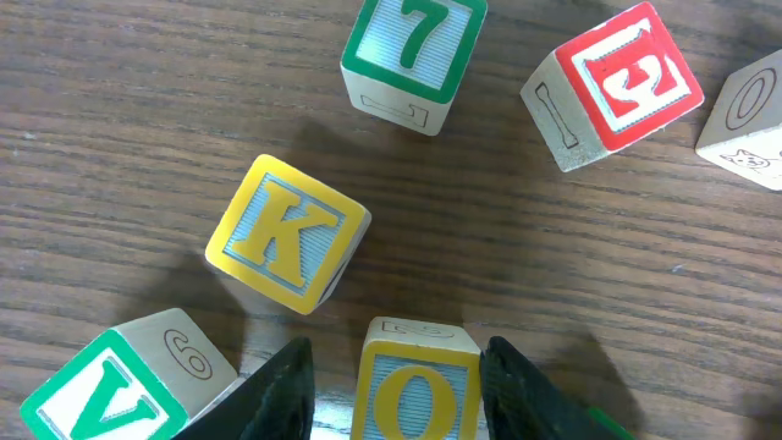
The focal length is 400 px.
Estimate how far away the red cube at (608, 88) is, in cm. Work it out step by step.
Actual size ≈ 3.0 cm
Edges: (579, 35), (637, 140)
Size in the image = sqrt((637 - 579)^2 + (140 - 35)^2) = 120 px
Distance from the camera = focal length * actual size / size in the image = 400 * 3.0 / 120 = 10.0 cm
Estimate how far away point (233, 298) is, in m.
0.126
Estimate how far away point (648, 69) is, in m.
0.098
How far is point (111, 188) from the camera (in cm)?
12.8
